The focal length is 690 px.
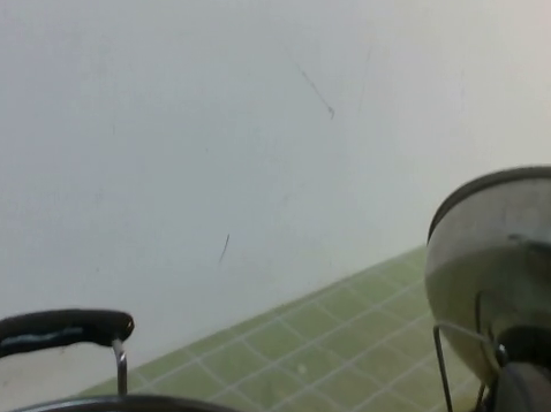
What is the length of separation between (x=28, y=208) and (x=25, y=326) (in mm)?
107

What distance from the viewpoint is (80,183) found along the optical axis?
0.452 m

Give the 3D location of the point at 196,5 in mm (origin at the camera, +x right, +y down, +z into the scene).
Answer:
(-50, -128, 453)

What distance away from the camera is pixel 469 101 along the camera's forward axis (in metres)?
0.740

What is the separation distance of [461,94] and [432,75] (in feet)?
0.212

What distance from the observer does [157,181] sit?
493 millimetres

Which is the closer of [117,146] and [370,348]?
[117,146]

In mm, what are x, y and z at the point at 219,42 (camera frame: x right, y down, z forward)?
(-38, -111, 479)

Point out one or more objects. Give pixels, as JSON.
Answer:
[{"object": "lid", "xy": [537, 241]}, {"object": "rack wire", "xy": [439, 367]}]

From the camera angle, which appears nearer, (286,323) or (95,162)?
(95,162)

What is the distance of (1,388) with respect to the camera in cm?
47.3

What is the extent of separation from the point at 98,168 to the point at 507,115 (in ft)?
1.722

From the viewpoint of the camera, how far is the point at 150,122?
0.468 meters

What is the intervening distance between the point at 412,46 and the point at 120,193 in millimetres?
308

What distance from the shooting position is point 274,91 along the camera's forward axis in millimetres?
535

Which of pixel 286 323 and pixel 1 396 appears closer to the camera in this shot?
pixel 1 396

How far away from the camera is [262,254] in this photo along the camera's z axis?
0.601 metres

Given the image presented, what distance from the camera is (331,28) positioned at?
0.551m
